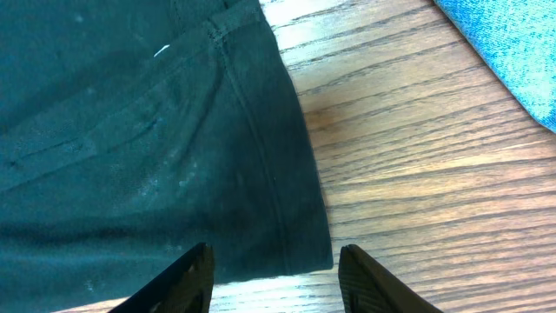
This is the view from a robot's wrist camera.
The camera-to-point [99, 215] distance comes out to 5.8 inches.
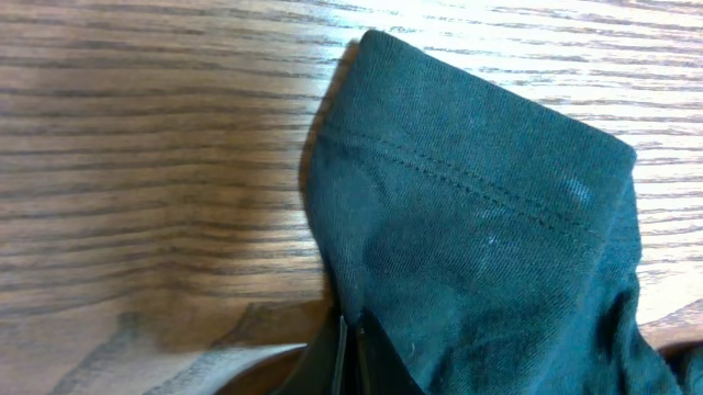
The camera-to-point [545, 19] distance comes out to 3.6 inches.
